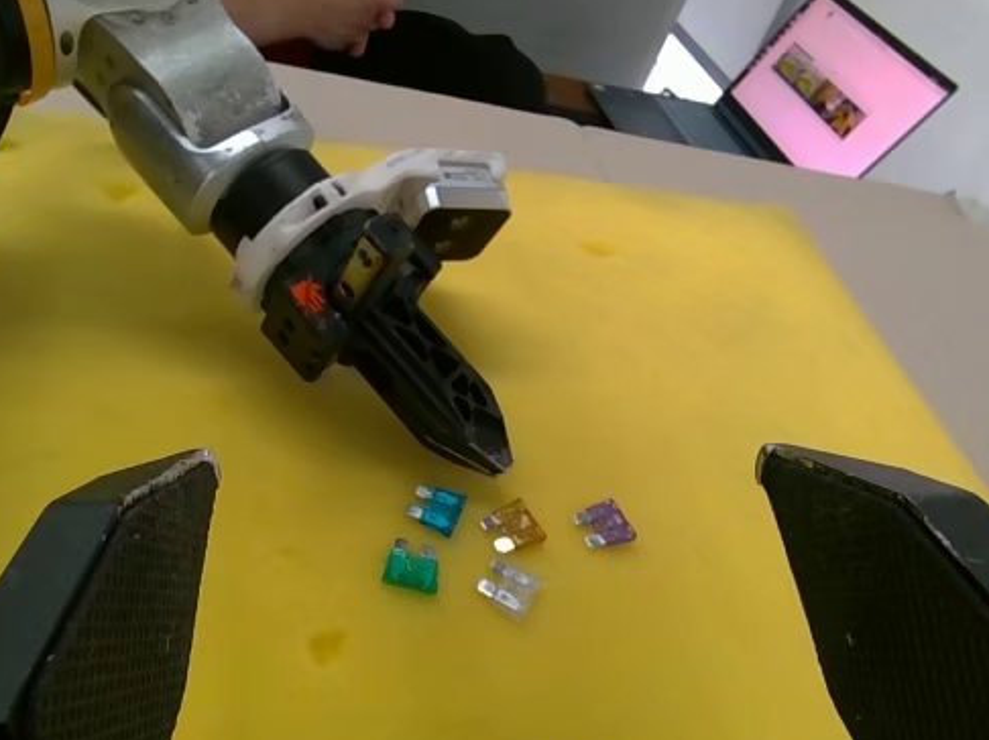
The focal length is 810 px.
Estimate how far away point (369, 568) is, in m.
0.265
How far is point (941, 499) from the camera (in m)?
0.075
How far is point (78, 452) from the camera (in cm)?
26.7
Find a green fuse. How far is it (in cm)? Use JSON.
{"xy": [408, 572], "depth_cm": 26.1}
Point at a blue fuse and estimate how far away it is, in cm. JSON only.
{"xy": [440, 513], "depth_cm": 28.1}
